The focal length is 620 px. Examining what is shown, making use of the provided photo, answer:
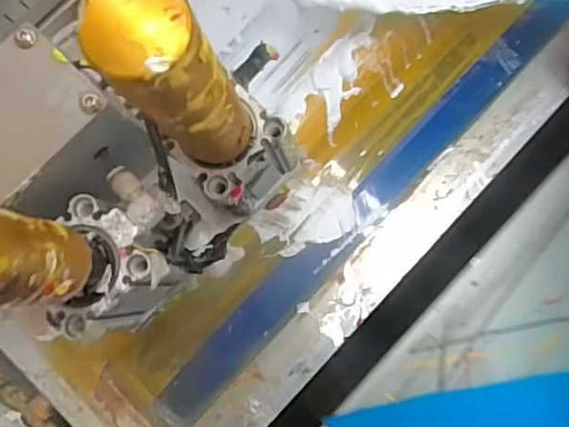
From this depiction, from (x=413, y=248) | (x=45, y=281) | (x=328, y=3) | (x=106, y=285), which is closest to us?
(x=45, y=281)

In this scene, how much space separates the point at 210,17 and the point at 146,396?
12.47 inches

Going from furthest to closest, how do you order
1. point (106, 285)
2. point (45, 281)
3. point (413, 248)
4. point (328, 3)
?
point (413, 248) → point (328, 3) → point (106, 285) → point (45, 281)

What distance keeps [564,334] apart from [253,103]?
0.364m

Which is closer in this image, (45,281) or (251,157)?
(45,281)

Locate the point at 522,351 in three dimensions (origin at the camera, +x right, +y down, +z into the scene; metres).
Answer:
(0.195, 0.113, 0.501)

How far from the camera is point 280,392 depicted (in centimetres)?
46.4

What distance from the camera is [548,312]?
50.3 cm

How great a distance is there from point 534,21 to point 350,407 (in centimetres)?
36.4

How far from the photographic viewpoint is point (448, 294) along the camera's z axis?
1.705ft

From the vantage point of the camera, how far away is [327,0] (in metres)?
0.427

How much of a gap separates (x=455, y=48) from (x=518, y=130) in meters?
0.095

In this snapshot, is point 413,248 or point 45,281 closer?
point 45,281

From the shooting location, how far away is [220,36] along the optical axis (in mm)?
533

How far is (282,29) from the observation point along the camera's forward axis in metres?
0.538

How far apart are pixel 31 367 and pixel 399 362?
11.15 inches

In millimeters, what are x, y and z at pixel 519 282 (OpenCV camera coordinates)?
(199, 59, 515)

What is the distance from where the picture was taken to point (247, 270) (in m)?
0.507

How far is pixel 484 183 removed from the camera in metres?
0.471

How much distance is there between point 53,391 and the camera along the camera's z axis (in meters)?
0.478

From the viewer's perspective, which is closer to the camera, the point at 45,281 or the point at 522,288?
the point at 45,281

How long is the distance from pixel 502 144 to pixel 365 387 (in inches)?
8.93

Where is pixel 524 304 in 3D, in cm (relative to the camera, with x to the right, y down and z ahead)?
(20.1, 7.6, 50.9)
